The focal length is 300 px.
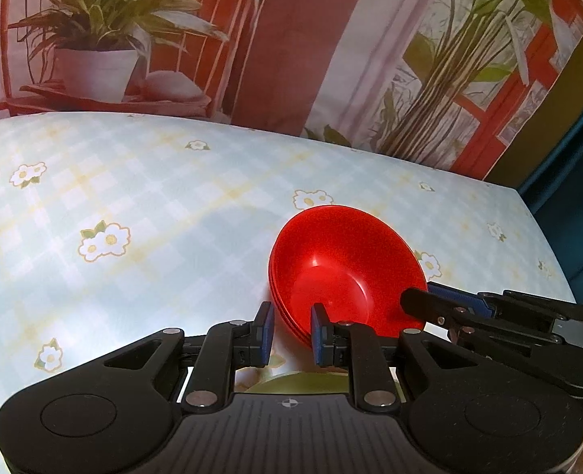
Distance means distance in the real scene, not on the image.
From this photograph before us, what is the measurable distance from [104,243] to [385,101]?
417 millimetres

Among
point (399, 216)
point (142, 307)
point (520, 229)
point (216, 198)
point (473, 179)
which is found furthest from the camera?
point (473, 179)

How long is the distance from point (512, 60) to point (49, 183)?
0.647 metres

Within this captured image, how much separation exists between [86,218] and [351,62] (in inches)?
14.78

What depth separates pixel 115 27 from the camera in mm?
276

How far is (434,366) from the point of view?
0.069 m

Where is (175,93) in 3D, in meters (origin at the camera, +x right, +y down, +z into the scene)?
(-0.168, -0.207, 0.381)

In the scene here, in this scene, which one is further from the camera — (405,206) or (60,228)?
(405,206)

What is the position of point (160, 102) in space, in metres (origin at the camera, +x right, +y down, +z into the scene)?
(-0.192, -0.198, 0.385)

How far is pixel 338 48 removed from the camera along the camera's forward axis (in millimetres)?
348

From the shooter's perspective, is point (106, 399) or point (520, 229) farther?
point (520, 229)

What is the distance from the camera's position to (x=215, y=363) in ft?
0.250

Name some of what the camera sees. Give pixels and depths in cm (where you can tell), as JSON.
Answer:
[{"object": "table", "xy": [134, 206], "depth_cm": 24.3}, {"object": "olive-green dish", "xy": [296, 385]}]

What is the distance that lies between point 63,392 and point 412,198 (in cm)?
39.8

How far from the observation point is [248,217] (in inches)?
10.79

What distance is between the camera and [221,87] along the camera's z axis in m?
0.389

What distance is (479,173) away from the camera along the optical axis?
523 millimetres

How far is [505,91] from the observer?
0.375 metres
